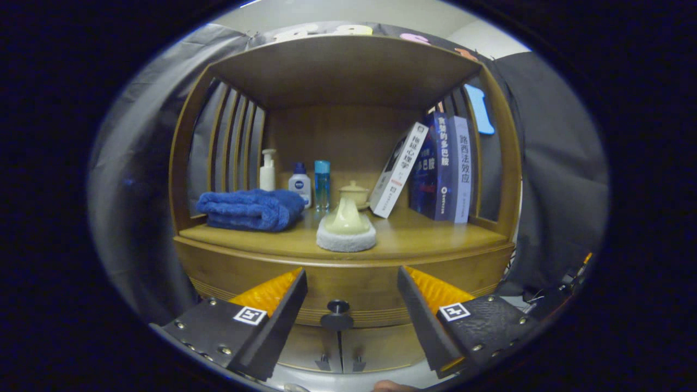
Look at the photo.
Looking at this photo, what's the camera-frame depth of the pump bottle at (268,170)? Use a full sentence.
The distance from the camera to the pump bottle at (268,170) is 44 centimetres.
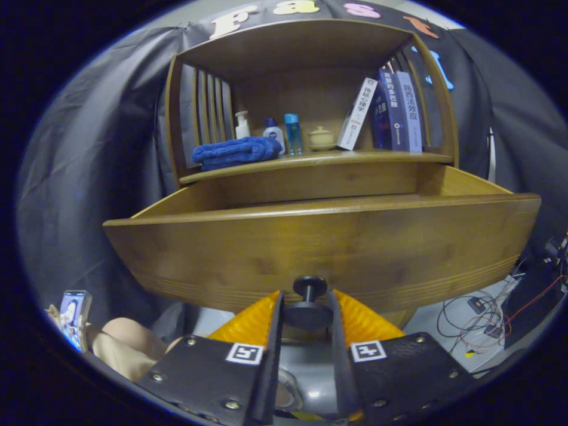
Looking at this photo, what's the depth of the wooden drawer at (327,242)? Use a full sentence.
The distance from the camera to the wooden drawer at (327,242) is 13 centimetres.
